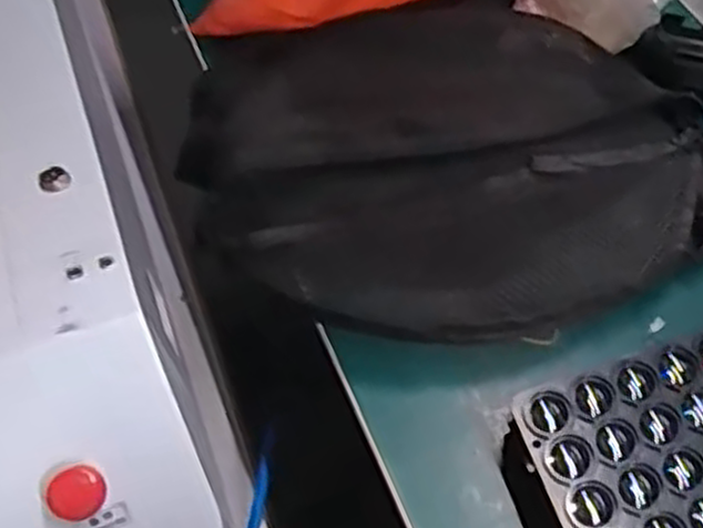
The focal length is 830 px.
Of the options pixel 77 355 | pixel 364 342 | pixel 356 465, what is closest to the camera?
pixel 364 342

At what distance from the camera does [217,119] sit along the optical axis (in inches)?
20.71

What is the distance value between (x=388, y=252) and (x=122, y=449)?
0.612ft

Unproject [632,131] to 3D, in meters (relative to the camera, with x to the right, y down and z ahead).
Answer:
(0.167, -0.079, 0.470)

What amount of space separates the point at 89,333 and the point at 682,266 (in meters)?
0.335

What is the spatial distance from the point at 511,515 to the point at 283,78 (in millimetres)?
287

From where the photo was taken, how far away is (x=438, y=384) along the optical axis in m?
0.436

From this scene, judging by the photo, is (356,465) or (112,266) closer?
(112,266)

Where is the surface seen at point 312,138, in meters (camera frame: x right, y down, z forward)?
(-0.021, -0.073, 0.489)

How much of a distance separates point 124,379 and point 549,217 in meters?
0.255

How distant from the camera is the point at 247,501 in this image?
0.598 m

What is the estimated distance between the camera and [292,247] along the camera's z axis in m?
0.478

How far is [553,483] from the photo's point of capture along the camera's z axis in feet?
1.200

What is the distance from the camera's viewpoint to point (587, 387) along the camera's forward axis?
390 mm

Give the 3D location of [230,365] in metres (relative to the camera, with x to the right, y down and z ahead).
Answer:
(-0.089, 0.077, 0.661)

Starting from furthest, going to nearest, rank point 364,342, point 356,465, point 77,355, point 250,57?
point 356,465 > point 250,57 > point 77,355 > point 364,342

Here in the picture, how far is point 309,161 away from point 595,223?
169 millimetres

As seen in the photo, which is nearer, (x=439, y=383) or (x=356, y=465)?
(x=439, y=383)

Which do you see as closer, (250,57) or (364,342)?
(364,342)

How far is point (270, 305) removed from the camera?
615 millimetres

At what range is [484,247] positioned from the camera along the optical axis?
18.47 inches

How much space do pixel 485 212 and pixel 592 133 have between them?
0.266ft

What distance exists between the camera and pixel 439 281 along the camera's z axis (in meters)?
0.470
